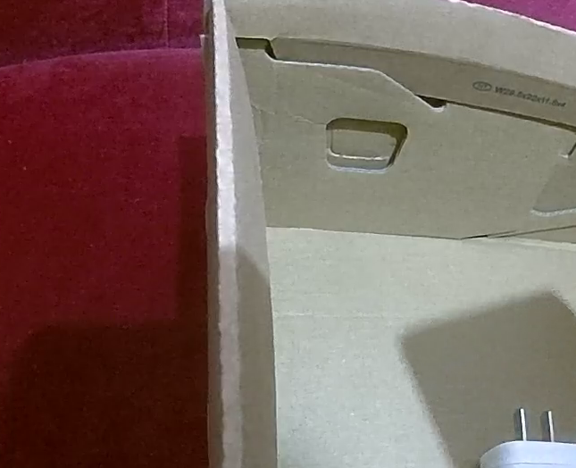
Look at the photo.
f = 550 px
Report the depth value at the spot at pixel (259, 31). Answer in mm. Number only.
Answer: 163
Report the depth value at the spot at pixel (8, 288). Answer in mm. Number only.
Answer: 209
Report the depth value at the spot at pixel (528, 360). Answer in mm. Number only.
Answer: 213
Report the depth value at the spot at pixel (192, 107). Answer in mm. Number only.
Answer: 298
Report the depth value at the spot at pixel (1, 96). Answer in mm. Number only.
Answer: 301
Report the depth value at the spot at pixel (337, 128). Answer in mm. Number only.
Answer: 198
